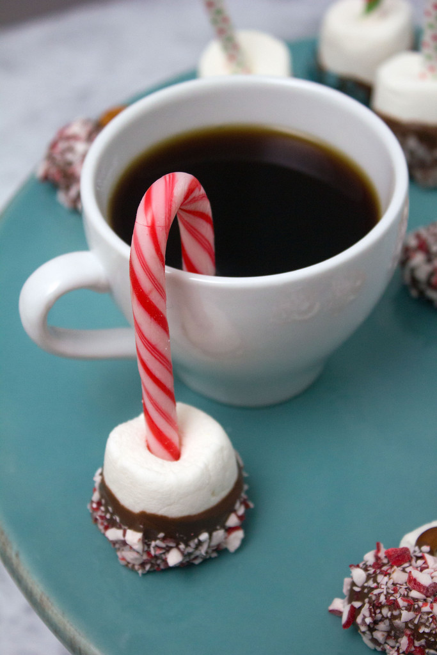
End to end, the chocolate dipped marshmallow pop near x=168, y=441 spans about 8.9 centimetres.
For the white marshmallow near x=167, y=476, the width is 3.0 centimetres.
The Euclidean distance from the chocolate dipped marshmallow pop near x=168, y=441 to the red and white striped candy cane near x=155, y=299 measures 3.6 centimetres.
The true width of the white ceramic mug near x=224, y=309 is 9.6 centimetres.
